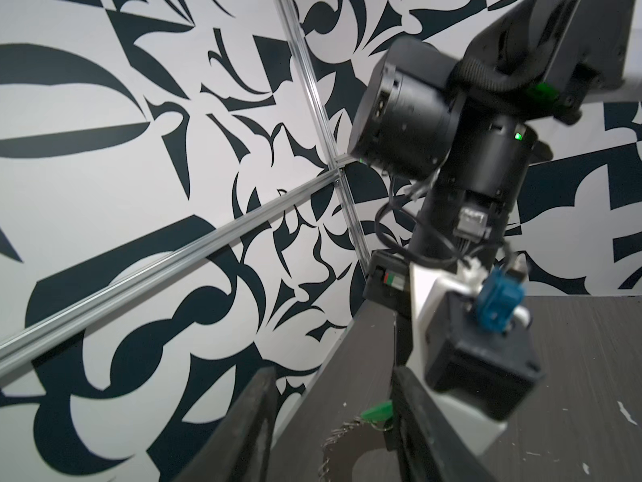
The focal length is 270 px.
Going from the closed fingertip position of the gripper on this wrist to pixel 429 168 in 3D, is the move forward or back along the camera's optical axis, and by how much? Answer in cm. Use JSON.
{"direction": "forward", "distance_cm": 6.7}

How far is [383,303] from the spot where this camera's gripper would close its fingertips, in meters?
0.089

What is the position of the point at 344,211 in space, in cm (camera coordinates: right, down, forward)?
(8.4, -9.5, 92.0)

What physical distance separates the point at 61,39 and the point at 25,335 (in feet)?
1.245

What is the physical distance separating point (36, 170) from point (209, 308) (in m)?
0.315

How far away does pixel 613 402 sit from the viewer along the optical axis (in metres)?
0.406

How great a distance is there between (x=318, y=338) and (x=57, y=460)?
1.692 ft

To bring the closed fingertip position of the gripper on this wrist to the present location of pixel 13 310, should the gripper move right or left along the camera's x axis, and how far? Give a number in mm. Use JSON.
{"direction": "left", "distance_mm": 380}

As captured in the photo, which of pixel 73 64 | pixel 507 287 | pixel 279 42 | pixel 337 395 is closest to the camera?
pixel 507 287

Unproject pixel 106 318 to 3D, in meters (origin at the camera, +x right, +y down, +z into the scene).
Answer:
(-0.320, 0.107, 0.420)

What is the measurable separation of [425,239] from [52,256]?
1.558ft

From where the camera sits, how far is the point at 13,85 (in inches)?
14.02

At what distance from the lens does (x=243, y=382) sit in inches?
22.96

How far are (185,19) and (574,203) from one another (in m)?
0.919

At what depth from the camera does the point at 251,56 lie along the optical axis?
0.661m

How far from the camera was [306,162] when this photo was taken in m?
0.796

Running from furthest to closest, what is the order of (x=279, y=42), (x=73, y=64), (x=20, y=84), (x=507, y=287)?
(x=279, y=42)
(x=73, y=64)
(x=20, y=84)
(x=507, y=287)

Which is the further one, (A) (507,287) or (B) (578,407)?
(B) (578,407)

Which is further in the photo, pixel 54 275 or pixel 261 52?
pixel 261 52

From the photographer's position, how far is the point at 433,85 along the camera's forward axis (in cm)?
15.3

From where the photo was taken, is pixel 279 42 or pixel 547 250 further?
pixel 279 42

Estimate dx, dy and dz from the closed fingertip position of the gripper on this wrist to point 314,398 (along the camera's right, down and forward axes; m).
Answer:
(-0.017, 0.295, 0.548)

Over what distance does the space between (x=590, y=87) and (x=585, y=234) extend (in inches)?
25.88

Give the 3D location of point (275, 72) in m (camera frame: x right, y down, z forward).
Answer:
(-0.121, -0.428, 0.721)

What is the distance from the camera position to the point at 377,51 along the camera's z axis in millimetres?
682

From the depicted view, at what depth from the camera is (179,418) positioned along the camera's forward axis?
48.4 cm

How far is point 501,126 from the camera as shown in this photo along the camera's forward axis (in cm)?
15.8
